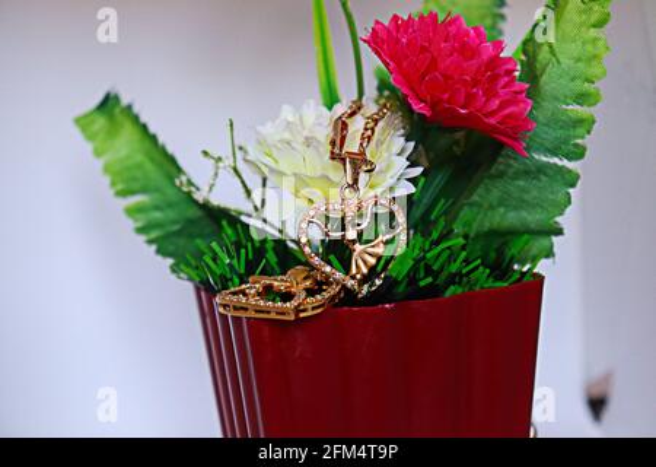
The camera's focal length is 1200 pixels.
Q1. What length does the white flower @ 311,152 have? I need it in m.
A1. 0.042 m

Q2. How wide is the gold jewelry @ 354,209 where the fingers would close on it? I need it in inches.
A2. 0.9 in

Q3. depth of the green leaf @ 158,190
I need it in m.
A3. 0.341 m

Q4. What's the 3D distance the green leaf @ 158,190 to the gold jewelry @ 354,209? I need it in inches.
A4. 3.0 in

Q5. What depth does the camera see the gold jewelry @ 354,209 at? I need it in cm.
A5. 28.9 cm

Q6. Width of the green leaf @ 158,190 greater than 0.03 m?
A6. no

